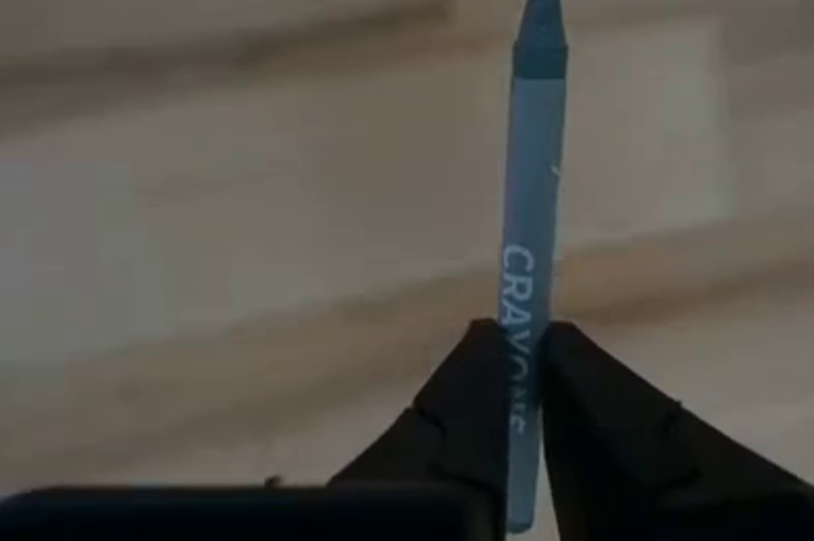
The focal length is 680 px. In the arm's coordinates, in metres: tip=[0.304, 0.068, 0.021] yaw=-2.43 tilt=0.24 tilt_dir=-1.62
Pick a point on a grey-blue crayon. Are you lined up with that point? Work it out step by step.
Grey-blue crayon: pixel (540, 44)
Going straight down, the gripper lands at: (490, 304)
Gap right in the picture: about -0.002 m
Gap up in the picture: about 0.048 m
Picture right, in the arm's axes = (cos(yaw), sin(yaw)) = (cos(-2.43), sin(-2.43)) = (-0.757, -0.653)
Picture up, in the arm's axes = (-sin(yaw), cos(yaw)) = (0.653, -0.757)
Move = gap right * picture right + gap up * picture up = -0.002 * (-0.757, -0.653) + 0.048 * (0.653, -0.757) = (0.033, -0.035) m
New position = tip + move = (0.304, 0.068) + (0.033, -0.035) = (0.337, 0.033) m
Distance to move = sqrt(0.033^2 + (-0.035)^2) = 0.048 m
Lined up (within 0.02 m)? 0.048 >= 0.02, so no
